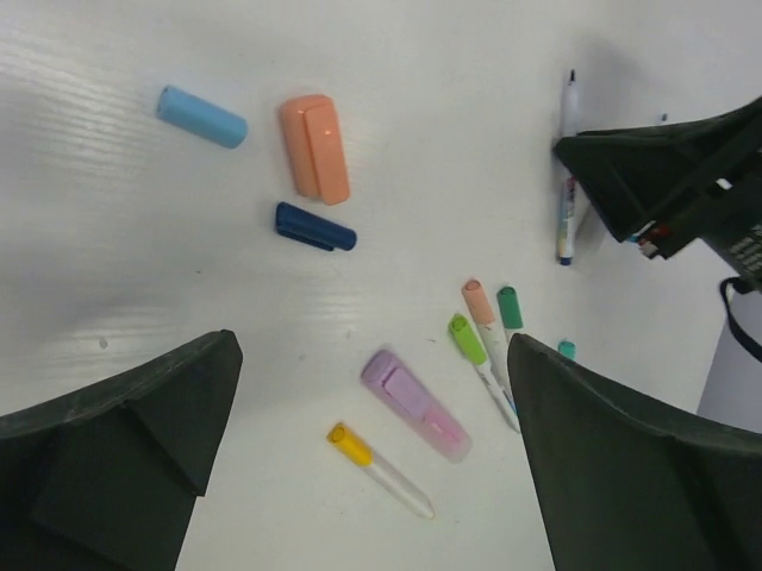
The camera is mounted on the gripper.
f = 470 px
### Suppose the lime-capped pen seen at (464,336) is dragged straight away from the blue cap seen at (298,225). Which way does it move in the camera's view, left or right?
Right.

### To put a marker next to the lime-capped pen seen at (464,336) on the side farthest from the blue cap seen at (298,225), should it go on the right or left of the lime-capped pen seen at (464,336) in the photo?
Right.

